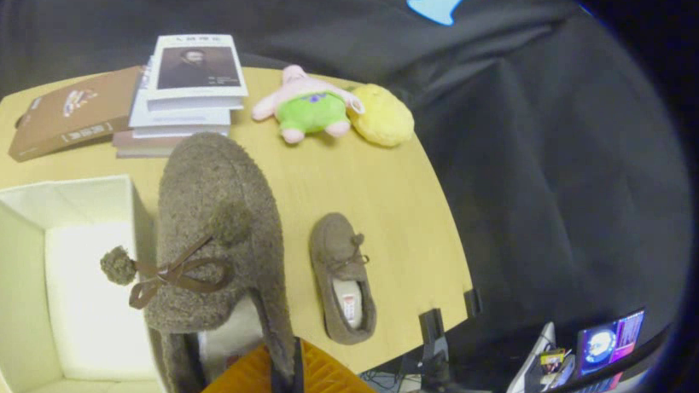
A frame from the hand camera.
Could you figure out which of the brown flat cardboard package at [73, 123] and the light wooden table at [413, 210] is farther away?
The light wooden table is further away.
